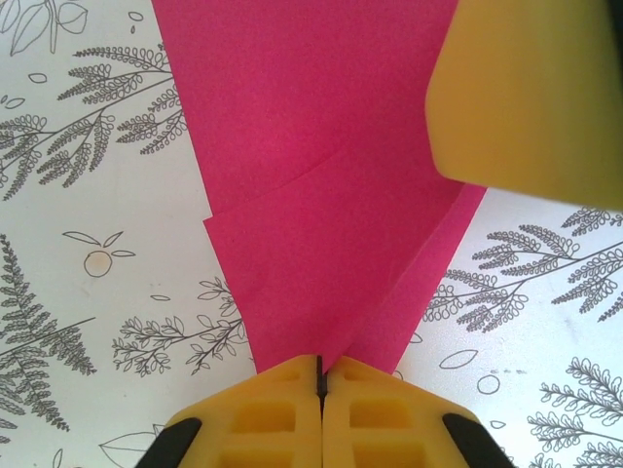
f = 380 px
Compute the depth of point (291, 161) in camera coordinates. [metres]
0.109
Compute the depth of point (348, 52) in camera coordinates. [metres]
0.107
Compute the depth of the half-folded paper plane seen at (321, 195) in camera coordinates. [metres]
0.108
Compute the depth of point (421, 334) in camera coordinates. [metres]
0.109
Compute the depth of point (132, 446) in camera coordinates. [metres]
0.113
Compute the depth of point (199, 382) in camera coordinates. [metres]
0.112
